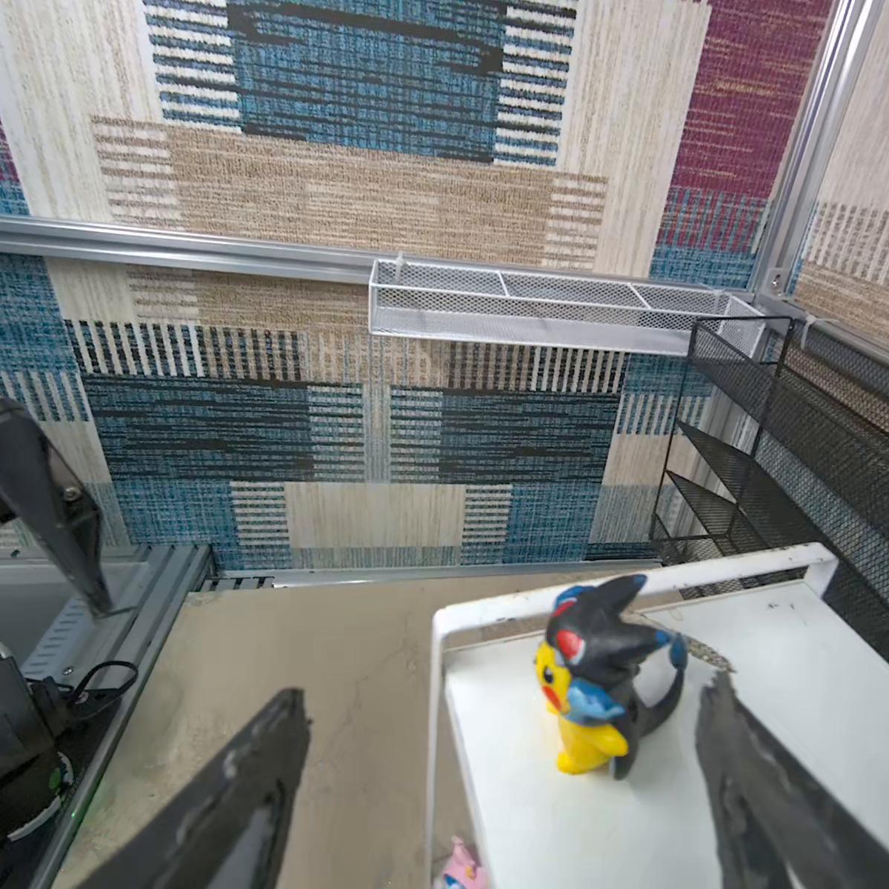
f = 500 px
you're the gripper. is the black-hooded yellow toy @ (592, 653) less than 3 centimetres from your fingertips?
Answer: no
